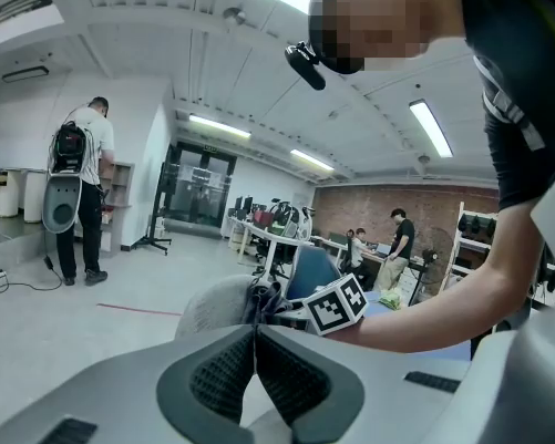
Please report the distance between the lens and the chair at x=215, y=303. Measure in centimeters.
Depth: 26.2 centimeters.

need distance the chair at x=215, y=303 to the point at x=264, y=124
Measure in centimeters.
roughly 411.3 centimeters

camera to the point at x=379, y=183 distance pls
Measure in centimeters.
It's about 425.0 centimeters away.

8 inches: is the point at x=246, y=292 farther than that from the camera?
yep

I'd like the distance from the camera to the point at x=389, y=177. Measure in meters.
4.101 meters, roughly.

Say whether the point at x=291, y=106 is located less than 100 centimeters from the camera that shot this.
nope

